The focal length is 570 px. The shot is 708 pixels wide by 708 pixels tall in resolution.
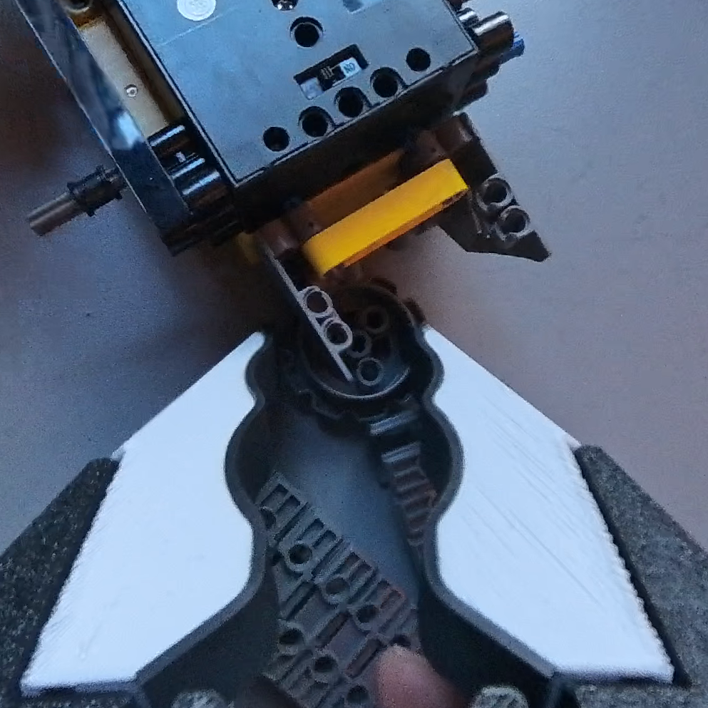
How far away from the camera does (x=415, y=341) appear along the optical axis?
0.132m

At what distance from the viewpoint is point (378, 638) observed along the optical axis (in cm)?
13.9

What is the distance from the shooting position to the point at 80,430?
15.1cm

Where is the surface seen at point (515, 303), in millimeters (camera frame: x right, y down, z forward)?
(47, -14, 168)

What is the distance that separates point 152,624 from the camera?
0.065m

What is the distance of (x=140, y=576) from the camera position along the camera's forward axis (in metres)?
0.071

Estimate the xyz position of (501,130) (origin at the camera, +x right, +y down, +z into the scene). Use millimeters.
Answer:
(44, -65, 177)

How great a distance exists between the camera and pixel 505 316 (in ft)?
0.547

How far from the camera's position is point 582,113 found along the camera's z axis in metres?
0.181

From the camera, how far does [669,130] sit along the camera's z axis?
0.596ft

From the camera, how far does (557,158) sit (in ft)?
0.581
